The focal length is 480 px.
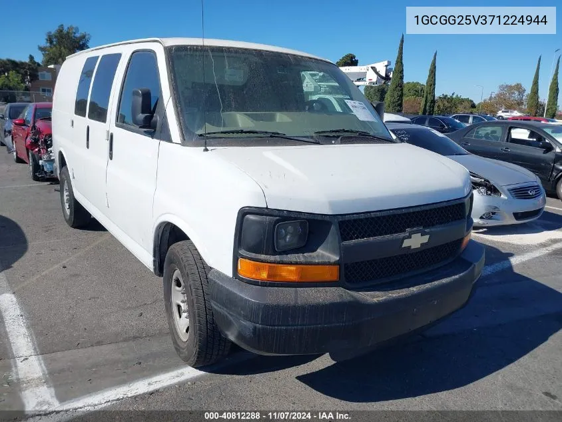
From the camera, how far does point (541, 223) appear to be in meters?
8.28

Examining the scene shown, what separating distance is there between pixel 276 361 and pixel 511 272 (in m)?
3.51

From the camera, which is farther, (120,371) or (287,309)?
(120,371)

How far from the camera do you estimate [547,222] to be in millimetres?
8355

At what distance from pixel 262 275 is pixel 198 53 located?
2.03 meters

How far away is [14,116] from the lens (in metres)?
13.9

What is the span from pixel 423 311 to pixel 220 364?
1509mm

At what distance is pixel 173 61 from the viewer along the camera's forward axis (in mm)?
3566

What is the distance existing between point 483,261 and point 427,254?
2.21ft

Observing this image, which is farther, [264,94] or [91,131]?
[91,131]

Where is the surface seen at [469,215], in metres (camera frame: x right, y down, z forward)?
(1.39, 0.03, 3.52)

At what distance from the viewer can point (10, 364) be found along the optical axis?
3348 millimetres

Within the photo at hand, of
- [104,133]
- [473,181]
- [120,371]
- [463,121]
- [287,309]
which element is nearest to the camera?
[287,309]

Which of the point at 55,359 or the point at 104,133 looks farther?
the point at 104,133

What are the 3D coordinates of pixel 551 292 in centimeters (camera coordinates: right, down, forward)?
(289, 87, 511)

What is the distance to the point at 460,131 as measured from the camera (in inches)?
469

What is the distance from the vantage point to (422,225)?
9.81 ft

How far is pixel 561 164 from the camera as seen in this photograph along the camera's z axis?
396 inches

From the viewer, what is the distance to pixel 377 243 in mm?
2739

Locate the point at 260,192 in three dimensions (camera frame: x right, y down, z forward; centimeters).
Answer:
(-11, -10, 254)

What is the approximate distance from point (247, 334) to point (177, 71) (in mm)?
2022

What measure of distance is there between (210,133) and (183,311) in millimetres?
1238

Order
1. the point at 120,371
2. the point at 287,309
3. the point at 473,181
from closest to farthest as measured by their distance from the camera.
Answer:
the point at 287,309 → the point at 120,371 → the point at 473,181
